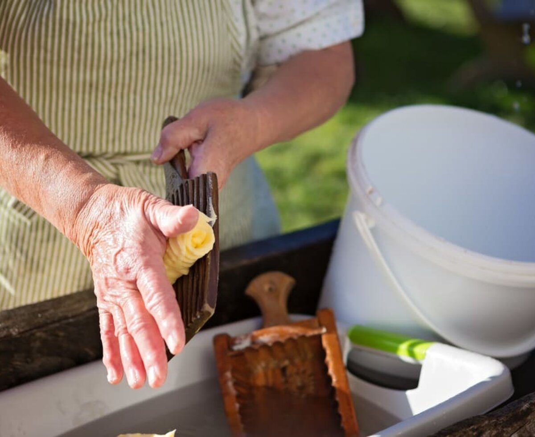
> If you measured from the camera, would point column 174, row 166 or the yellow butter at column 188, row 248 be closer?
That's the yellow butter at column 188, row 248.
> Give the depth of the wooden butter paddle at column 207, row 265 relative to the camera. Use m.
About 1.10 m.
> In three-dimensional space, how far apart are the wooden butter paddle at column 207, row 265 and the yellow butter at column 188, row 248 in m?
Estimated: 0.03 m.
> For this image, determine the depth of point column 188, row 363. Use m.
About 1.36 m.
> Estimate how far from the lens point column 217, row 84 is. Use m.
Around 1.47 m.
